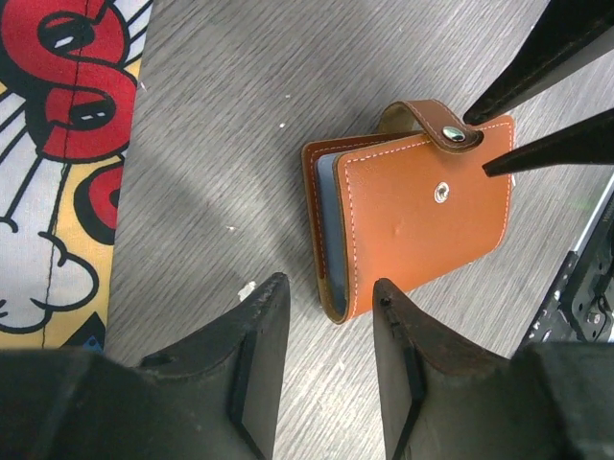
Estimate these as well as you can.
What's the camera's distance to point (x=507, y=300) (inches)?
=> approximately 10.4 inches
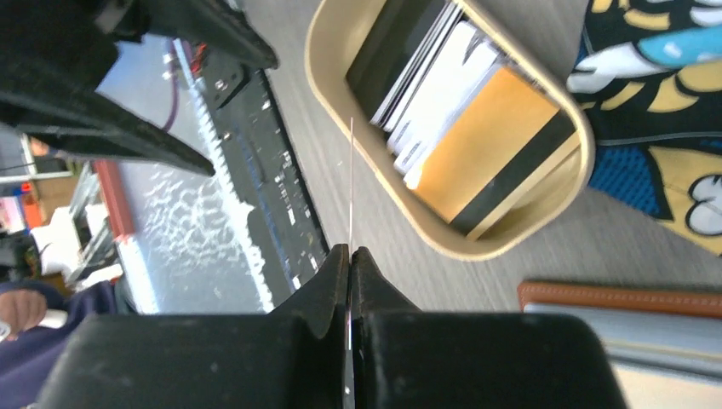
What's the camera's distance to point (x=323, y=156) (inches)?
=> approximately 12.6 inches
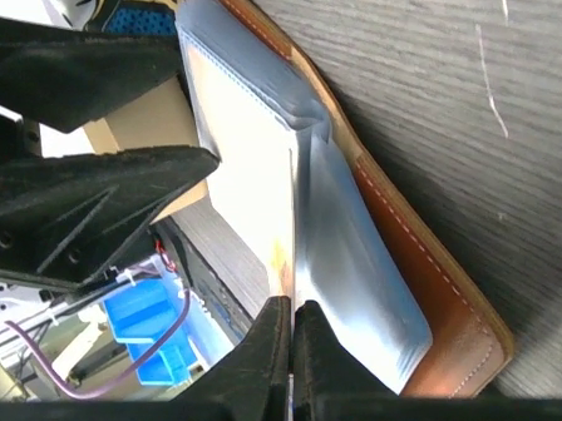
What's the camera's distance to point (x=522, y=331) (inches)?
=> approximately 4.7 inches
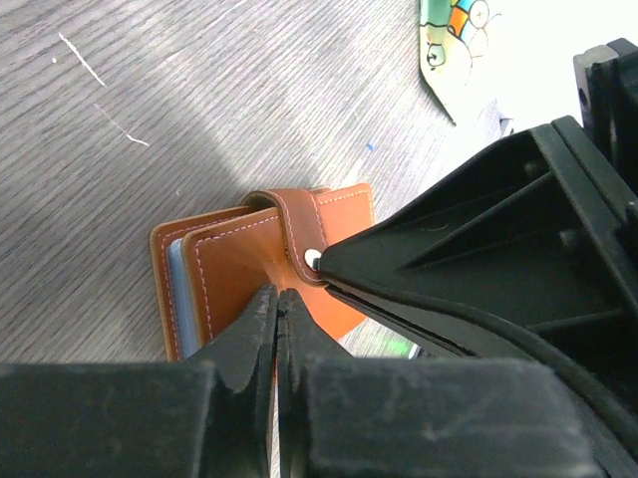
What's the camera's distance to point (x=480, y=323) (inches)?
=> approximately 3.7 inches
